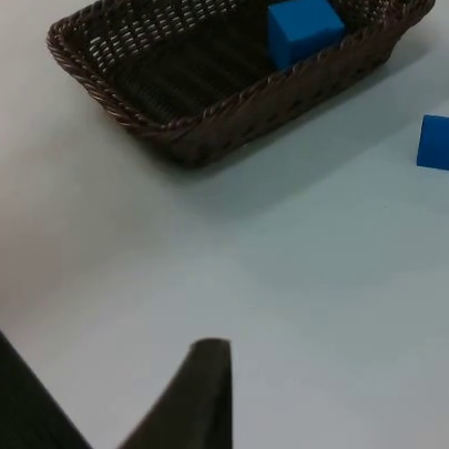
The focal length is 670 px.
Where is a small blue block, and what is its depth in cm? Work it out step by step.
Pixel: (305, 24)
Edges: (268, 42), (333, 10)
Size in pixels = √((333 - 268)² + (42 - 10)²) = 72 px
Real size ≈ 6.1 cm
Distance from the camera = focal length × real size / size in pixels = 670 × 6.1 / 72 = 56.8 cm
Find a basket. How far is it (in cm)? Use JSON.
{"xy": [170, 52], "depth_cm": 62.6}
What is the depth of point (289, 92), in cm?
52.3
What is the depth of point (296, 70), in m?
0.505
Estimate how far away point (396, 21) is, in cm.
54.5
